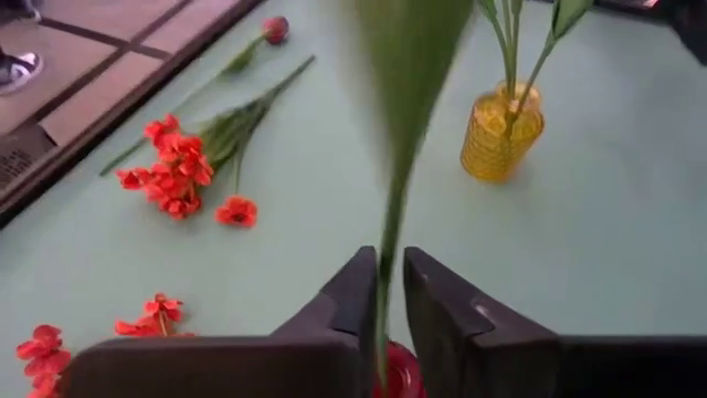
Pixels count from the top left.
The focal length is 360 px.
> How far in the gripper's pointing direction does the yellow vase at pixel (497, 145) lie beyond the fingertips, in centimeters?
26.3 centimeters.
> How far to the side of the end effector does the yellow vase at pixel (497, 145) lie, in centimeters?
Right by 13.0 centimeters.
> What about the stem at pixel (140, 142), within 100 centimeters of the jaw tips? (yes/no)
Yes.
